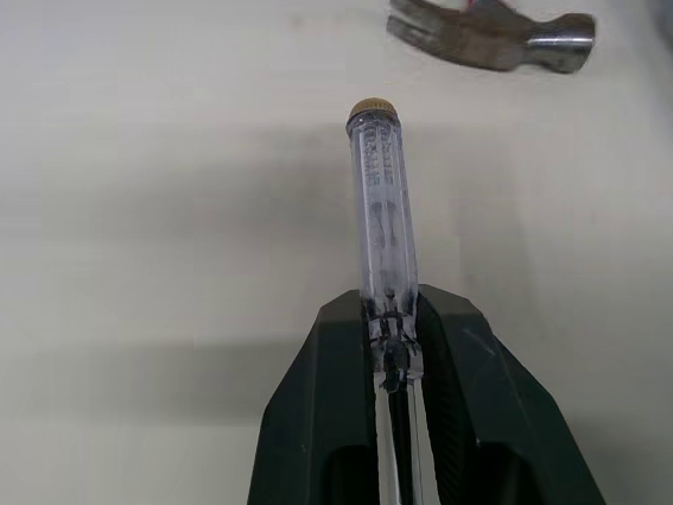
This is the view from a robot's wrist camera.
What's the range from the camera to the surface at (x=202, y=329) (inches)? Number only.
4.5
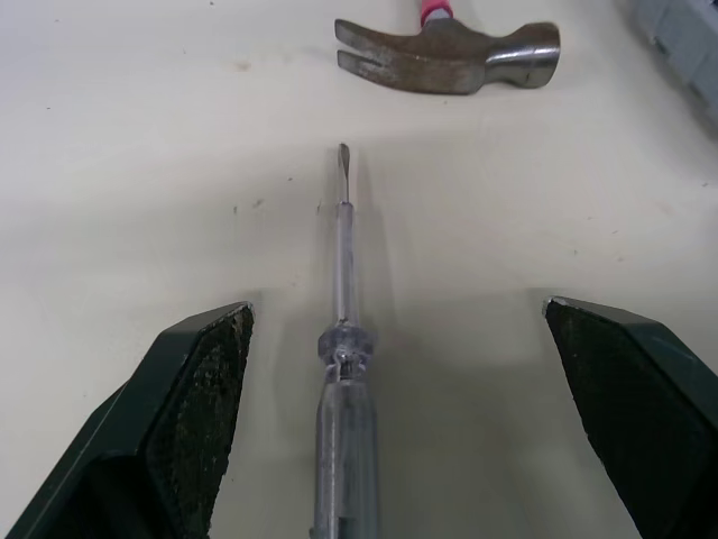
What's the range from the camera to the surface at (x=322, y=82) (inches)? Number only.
5.7
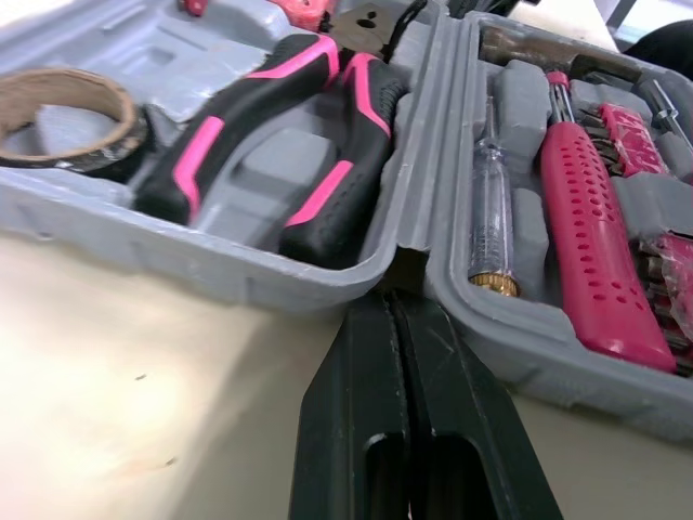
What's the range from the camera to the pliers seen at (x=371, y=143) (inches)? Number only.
4.6
